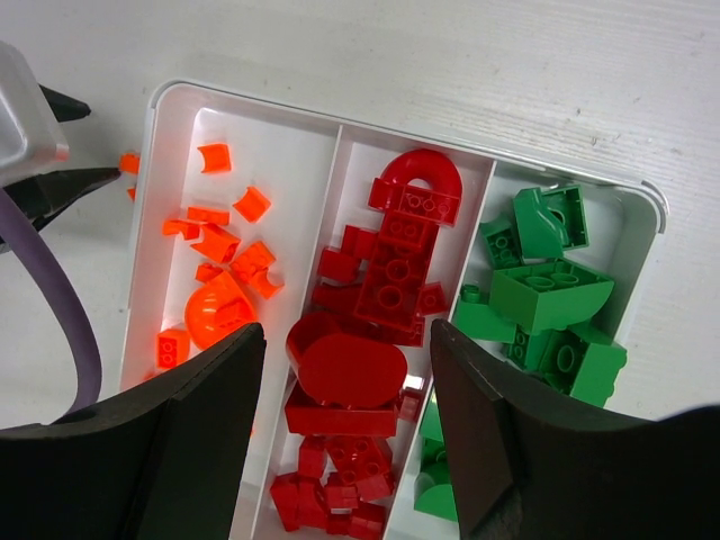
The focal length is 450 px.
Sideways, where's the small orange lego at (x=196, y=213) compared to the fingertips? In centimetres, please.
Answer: left 9.6
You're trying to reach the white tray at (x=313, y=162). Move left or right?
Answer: left
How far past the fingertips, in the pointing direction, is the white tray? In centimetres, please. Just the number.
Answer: 14.0
